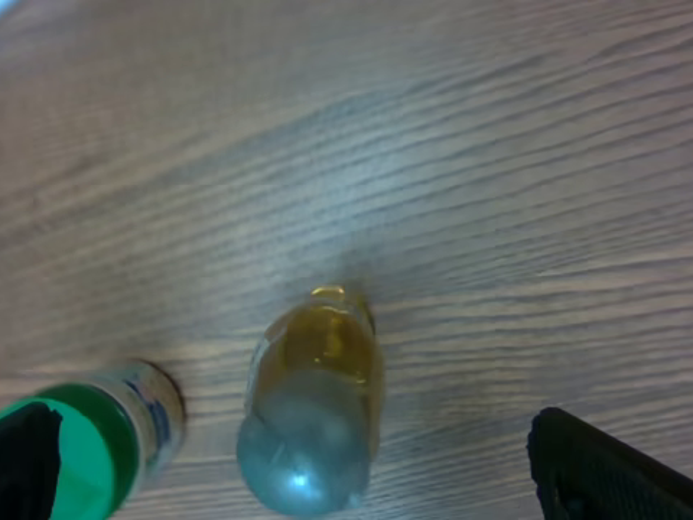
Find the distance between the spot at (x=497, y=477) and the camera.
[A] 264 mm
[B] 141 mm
[A]
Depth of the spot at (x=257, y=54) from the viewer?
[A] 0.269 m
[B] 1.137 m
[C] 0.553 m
[A]
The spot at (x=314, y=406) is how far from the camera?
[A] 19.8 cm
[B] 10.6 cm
[B]
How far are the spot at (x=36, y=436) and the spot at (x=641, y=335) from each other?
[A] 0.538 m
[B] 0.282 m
[B]
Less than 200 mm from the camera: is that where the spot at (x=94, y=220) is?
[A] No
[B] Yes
[A]
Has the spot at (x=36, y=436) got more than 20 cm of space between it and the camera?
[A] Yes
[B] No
[B]
